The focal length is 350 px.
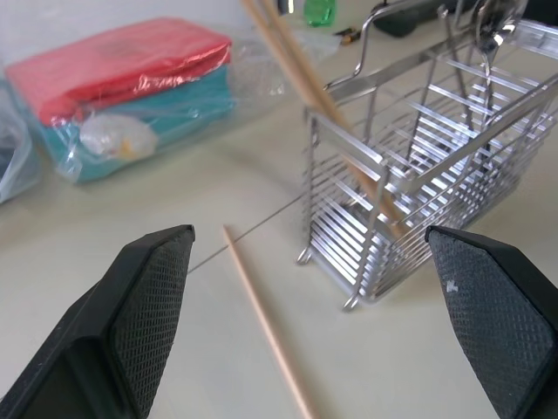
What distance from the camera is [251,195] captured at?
1.143 feet

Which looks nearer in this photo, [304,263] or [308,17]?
[304,263]

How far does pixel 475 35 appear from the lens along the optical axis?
9.91 inches

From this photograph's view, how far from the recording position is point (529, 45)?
0.834ft

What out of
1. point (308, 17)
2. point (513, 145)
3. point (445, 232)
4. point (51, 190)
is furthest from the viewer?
point (308, 17)

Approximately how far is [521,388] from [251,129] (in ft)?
1.289

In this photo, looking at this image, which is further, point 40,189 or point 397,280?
point 40,189

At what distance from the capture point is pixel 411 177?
0.159 metres

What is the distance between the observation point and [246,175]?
0.371 m

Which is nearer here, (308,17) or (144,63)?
(144,63)

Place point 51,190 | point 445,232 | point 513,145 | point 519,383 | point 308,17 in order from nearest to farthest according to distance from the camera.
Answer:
point 519,383 < point 445,232 < point 513,145 < point 51,190 < point 308,17

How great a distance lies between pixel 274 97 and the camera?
0.444 metres

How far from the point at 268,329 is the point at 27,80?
1.183 ft

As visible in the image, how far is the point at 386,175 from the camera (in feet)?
0.529

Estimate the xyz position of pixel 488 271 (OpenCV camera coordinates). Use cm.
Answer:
(4.4, 1.3, 7.2)

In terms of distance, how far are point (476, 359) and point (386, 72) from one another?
7.84 inches

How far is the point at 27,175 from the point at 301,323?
29.1 centimetres

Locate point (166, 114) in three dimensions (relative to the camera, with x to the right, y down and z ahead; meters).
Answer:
(-0.121, -0.102, 0.373)

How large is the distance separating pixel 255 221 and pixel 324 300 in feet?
0.328

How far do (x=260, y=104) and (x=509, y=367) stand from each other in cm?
41.1

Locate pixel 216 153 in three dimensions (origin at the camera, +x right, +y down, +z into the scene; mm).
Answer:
(-71, -64, 398)

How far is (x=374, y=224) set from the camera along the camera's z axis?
0.629ft

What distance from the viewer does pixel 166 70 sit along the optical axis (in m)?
0.365
